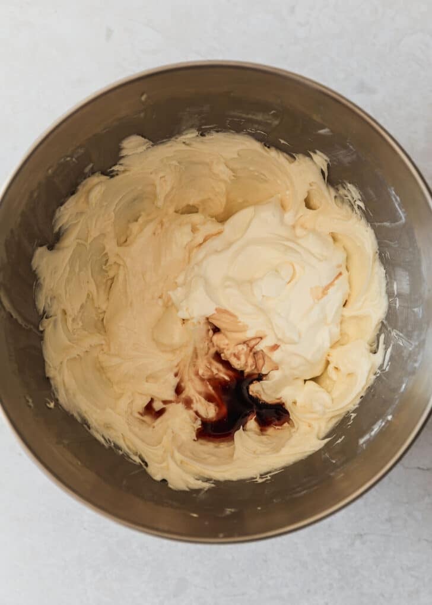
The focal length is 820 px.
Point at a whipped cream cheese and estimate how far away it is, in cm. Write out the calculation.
Pixel: (209, 307)
Edge pixels: (102, 176), (323, 442)
Span in the image = √((323 − 102)² + (442 − 176)²) = 346 px
Actual span ≈ 17.8 cm
Distance from the camera = focal length × actual span ÷ span in the image = 820 × 17.8 ÷ 346 = 42.2 cm
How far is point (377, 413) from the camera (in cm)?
39.8
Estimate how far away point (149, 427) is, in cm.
42.3
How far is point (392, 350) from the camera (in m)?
0.40
